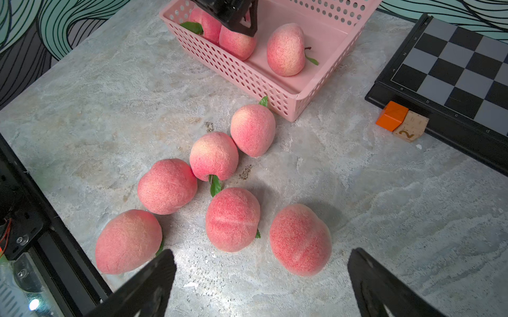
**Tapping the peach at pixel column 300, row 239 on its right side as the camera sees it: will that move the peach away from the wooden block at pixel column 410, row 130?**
yes

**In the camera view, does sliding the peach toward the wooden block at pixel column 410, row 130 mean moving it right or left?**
right

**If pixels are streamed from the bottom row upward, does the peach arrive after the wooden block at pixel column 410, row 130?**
no

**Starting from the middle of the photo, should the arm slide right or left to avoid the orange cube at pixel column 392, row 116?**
left

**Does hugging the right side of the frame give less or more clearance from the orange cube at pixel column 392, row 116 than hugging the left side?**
less

